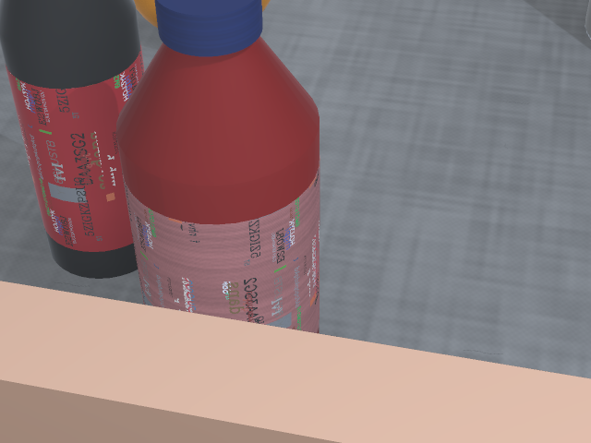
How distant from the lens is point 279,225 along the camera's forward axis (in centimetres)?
31.2

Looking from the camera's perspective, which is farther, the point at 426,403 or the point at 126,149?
the point at 126,149

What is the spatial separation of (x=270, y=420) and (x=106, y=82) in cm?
22.7

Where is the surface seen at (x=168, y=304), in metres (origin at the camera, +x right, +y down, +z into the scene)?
(-0.041, 0.027, 0.335)

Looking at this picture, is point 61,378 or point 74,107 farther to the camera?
point 74,107

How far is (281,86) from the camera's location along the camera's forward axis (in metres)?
0.300

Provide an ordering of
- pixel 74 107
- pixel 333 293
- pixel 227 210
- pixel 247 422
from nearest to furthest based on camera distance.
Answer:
pixel 247 422, pixel 227 210, pixel 74 107, pixel 333 293

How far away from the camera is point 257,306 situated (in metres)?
0.330

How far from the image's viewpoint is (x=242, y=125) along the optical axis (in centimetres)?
29.2

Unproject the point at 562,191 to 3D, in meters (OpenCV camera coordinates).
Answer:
(0.118, -0.013, 0.451)

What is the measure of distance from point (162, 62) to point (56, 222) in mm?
127

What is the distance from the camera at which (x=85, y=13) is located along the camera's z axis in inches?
13.41

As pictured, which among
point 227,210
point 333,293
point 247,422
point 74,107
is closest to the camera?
point 247,422

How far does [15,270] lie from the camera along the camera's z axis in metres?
0.418

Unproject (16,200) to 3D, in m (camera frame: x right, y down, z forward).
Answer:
(-0.123, -0.009, 0.451)

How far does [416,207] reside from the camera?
44.4 cm

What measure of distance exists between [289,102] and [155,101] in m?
0.039

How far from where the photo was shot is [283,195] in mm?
306

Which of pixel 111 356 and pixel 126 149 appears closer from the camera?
pixel 111 356

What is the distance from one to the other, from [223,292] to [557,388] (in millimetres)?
178

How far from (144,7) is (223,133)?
0.813 ft

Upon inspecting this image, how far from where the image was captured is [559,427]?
151 millimetres

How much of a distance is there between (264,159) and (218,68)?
0.095ft
